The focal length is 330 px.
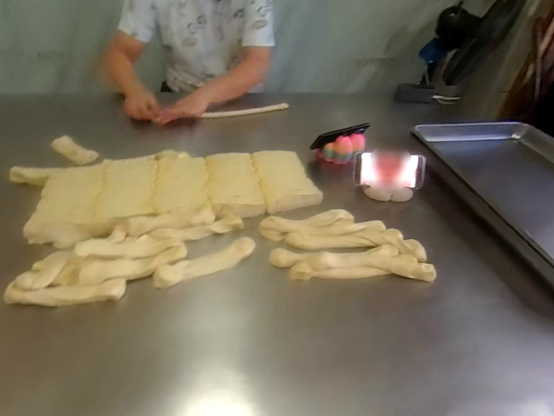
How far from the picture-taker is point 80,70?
142.7cm

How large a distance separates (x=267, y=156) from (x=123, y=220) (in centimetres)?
34.9

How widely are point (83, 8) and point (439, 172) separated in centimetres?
149.7

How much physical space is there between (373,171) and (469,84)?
138.2cm

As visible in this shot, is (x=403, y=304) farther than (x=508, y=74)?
No

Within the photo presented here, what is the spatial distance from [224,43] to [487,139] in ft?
3.103

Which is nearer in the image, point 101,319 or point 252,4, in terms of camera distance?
point 101,319

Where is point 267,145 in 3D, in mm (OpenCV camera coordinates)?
(-45, -291, 1550)

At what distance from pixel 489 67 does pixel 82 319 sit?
196.0cm

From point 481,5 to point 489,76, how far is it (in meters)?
0.354

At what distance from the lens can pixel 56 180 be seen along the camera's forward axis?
2.177 feet

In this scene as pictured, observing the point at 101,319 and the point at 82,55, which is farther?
the point at 82,55

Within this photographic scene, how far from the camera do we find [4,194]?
102.8 cm

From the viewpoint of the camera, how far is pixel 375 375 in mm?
445

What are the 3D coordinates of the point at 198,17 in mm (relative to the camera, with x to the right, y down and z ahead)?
(-264, -645, 1118)

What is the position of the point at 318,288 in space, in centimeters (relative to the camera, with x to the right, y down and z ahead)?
(6.8, 13.2, 54.2)

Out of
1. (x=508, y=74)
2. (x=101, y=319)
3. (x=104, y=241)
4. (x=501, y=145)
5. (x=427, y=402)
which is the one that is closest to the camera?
(x=427, y=402)

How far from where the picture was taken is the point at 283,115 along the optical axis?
158.4 centimetres

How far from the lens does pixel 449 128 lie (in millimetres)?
1163

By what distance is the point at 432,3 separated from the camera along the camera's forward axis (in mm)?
1614

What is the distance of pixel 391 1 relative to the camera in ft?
5.485

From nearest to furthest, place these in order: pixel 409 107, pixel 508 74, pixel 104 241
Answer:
pixel 104 241, pixel 409 107, pixel 508 74

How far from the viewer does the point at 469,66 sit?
1.481 metres
